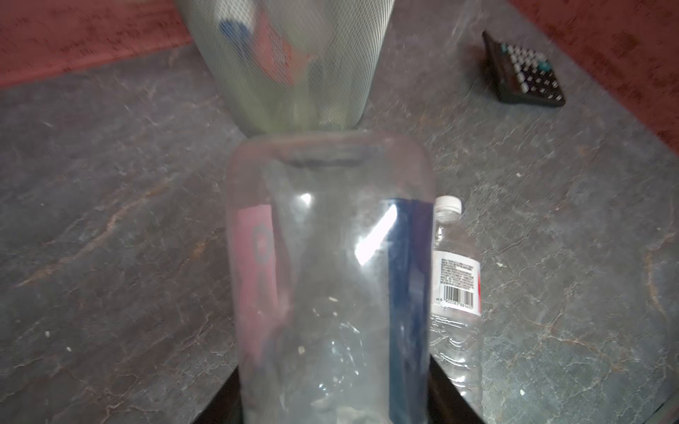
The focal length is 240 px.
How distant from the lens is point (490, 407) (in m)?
0.243

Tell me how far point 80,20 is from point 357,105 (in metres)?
0.435

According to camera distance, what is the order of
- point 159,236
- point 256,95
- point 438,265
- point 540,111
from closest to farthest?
point 438,265
point 256,95
point 159,236
point 540,111

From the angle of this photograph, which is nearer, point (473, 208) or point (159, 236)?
point (159, 236)

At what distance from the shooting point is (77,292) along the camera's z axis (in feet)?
0.853

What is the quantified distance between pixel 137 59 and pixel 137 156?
0.603 ft

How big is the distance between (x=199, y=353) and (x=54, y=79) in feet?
1.493

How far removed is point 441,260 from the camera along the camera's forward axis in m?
0.236

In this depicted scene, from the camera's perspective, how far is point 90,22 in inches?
14.26

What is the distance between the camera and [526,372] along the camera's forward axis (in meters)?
0.256

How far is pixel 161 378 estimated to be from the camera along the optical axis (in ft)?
0.773

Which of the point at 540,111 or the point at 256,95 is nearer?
the point at 256,95

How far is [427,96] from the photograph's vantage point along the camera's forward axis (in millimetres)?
400

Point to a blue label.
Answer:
(410, 304)

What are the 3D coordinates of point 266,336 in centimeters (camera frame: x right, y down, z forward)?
(-1.8, 3.0, 6.0)

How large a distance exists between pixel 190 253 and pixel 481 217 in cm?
37.3

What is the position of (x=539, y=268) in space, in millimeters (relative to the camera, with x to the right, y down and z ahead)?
(255, 68, 301)

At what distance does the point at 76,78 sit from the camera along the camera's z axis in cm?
37.0
